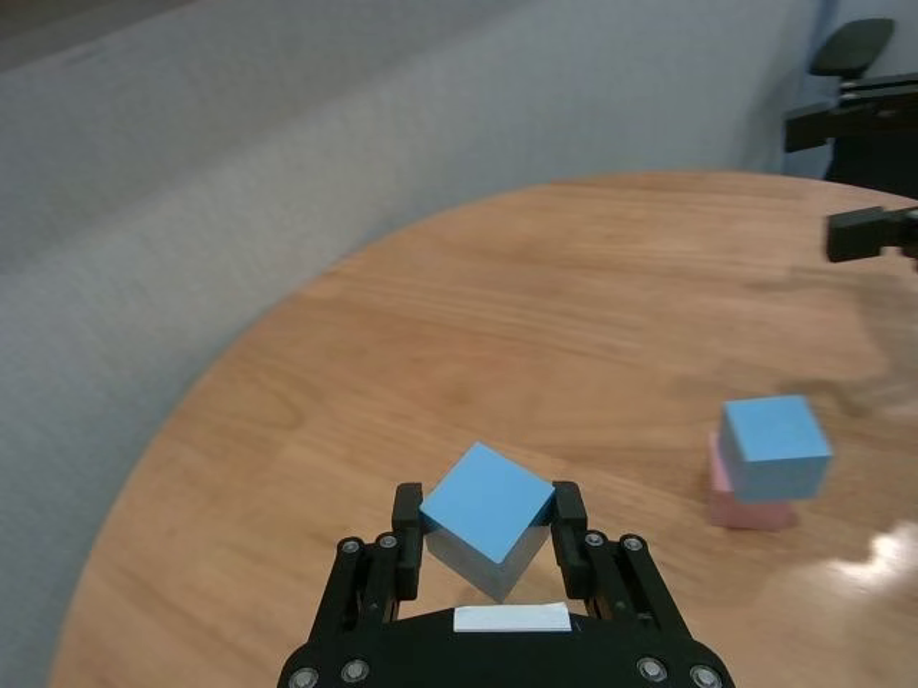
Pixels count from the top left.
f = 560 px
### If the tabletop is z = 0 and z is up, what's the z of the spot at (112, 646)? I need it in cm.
0.0cm

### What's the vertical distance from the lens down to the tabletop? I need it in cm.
25.2cm

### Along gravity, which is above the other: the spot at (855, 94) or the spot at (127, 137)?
the spot at (127, 137)

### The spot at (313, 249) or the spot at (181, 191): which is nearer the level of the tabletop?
the spot at (313, 249)

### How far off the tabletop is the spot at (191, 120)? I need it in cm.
15.0cm

